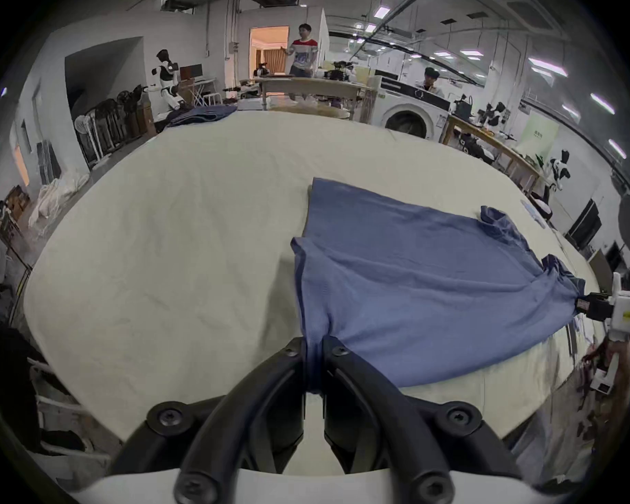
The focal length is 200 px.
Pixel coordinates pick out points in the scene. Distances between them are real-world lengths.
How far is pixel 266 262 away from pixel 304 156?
1.052ft

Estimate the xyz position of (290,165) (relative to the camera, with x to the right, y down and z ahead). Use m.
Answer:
(-0.053, -0.191, 0.406)

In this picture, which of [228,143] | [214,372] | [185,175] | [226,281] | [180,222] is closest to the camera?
[214,372]

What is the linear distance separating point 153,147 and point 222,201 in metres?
0.507

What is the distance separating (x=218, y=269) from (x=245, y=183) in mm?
196

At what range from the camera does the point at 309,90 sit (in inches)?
45.61

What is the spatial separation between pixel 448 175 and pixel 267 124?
0.663 m

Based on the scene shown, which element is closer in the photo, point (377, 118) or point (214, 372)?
point (214, 372)

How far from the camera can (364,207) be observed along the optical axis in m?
0.331

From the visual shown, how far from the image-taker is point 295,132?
1.886ft

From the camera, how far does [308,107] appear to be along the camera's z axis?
1547 mm

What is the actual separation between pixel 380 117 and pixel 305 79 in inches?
24.32

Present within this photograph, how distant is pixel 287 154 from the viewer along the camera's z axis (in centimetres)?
44.3

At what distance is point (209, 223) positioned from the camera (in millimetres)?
271

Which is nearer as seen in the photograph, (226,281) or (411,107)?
(226,281)

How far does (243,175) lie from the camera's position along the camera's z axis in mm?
360

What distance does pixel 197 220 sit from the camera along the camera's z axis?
0.889 feet

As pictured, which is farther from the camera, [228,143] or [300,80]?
[300,80]

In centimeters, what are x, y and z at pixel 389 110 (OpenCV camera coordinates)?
(55.1, -104.4, 112.9)

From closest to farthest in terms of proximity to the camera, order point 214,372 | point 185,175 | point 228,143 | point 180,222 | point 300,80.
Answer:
point 214,372, point 180,222, point 185,175, point 228,143, point 300,80

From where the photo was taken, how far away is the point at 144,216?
10.32 inches

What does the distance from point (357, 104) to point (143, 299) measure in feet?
6.141

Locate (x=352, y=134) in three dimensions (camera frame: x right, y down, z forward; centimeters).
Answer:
(14.1, -43.2, 63.1)
